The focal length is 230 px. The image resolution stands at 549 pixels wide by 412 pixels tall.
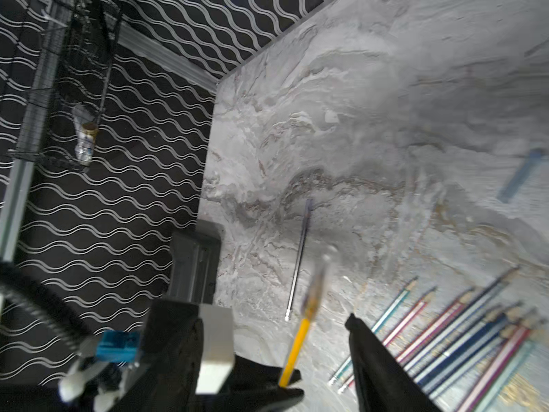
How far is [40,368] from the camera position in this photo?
0.54 metres

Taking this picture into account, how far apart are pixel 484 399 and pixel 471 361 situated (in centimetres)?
2.8

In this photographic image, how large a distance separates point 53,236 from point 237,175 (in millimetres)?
447

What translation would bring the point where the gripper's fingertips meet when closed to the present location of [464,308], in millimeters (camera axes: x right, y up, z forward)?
(192, -49, 137)

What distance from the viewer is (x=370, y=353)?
0.240ft

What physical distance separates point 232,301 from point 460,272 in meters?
0.43

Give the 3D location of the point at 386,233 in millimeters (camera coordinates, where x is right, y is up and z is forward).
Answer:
(147, -34, 301)

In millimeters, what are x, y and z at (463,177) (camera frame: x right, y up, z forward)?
(208, 29, 250)

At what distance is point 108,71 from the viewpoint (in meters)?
0.55

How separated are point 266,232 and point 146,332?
14.40 inches

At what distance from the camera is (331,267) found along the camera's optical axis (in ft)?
1.16

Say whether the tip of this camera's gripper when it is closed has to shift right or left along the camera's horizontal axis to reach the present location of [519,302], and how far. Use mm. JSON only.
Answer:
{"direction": "right", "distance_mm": 221}

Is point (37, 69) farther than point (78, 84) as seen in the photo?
No

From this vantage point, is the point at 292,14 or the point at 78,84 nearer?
the point at 292,14

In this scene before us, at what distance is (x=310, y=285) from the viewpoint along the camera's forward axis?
37.6cm

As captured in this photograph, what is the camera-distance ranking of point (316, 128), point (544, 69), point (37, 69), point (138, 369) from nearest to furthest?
point (138, 369), point (544, 69), point (316, 128), point (37, 69)

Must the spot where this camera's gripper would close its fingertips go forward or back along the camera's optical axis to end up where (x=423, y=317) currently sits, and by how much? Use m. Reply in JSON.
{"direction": "forward", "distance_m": 0.161}

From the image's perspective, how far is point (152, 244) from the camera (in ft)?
2.27

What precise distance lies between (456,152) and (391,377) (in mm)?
280

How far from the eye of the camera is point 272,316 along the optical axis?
42.7 centimetres

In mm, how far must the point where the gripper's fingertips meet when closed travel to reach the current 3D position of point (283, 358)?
355

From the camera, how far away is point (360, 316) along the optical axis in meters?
0.31

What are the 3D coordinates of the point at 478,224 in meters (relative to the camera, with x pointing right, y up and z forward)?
(0.211, -0.018, 0.235)

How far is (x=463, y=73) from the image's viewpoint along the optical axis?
26.2 centimetres

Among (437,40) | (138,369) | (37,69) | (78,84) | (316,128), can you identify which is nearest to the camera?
(138,369)

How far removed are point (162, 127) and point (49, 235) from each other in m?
0.38
